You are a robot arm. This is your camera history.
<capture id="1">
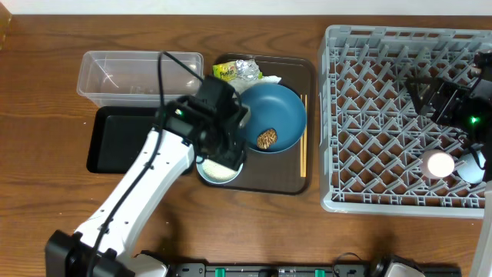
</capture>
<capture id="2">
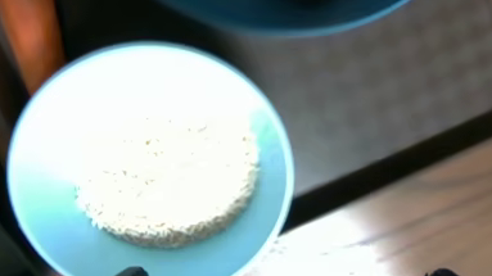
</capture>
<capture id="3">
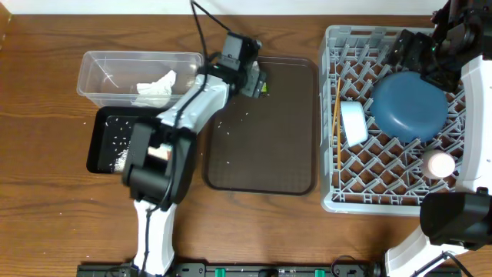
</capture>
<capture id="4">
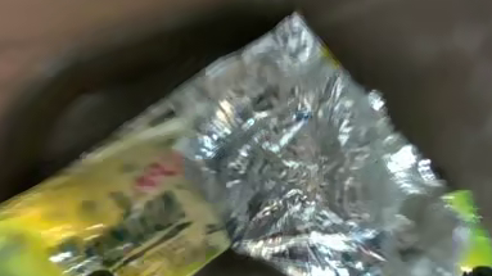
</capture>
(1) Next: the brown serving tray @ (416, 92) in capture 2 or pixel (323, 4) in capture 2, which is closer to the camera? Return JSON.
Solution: {"result": "pixel (323, 4) in capture 2"}
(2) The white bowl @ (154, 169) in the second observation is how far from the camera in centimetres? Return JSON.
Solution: {"result_cm": 22.1}
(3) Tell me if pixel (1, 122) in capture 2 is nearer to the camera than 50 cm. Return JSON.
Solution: {"result": true}
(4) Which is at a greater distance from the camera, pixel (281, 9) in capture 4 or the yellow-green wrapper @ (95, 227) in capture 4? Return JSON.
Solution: {"result": "pixel (281, 9) in capture 4"}
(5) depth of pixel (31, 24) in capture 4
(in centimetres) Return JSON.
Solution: {"result_cm": 17.0}
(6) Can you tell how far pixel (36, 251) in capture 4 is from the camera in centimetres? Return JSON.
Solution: {"result_cm": 13.2}
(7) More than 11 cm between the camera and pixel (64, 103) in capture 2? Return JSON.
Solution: {"result": true}
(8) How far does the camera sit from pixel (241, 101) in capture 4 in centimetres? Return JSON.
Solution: {"result_cm": 13.0}
